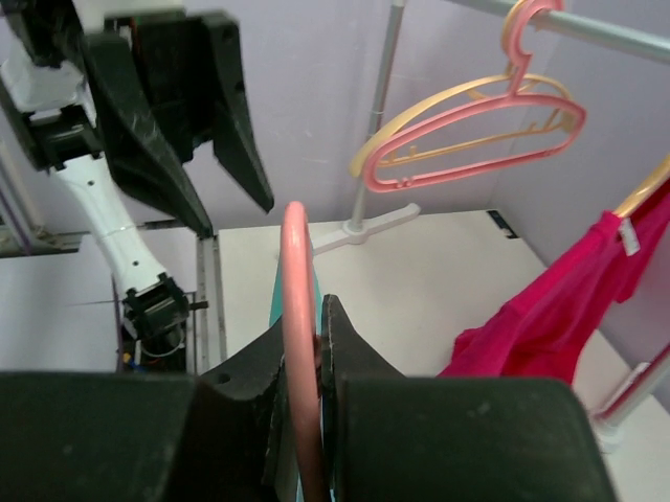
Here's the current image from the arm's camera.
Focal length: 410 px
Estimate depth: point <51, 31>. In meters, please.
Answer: 0.298 meters
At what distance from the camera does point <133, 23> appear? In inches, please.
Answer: 9.1 inches
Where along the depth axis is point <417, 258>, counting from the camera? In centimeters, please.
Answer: 88.8 centimeters
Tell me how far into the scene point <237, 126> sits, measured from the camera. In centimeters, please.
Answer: 26.8 centimeters
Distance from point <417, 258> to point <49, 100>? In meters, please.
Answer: 0.684 meters
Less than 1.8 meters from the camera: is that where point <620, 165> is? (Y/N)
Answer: Y
